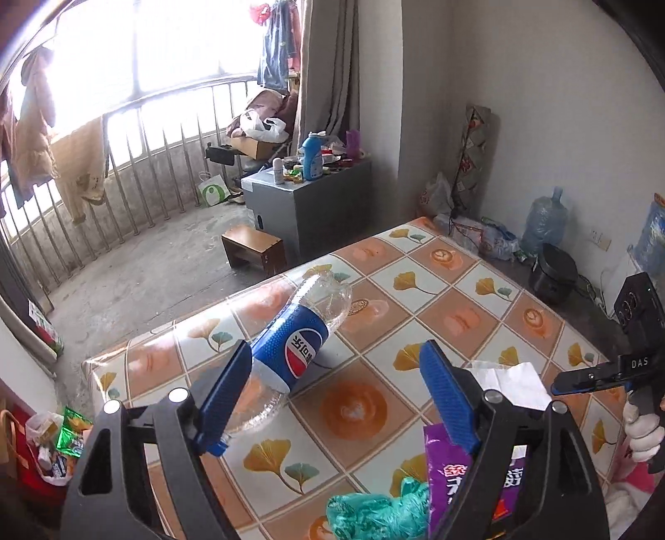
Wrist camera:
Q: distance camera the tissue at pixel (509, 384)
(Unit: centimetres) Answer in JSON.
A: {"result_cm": 22.2}
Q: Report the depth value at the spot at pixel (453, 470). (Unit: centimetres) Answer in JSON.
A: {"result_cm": 13.8}
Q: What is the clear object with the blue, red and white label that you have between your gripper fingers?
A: A plastic Pepsi bottle
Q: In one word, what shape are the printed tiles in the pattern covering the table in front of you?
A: Square
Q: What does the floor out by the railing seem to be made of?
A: Bare concrete
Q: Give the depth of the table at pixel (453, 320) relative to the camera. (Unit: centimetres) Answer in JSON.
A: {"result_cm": 31.9}
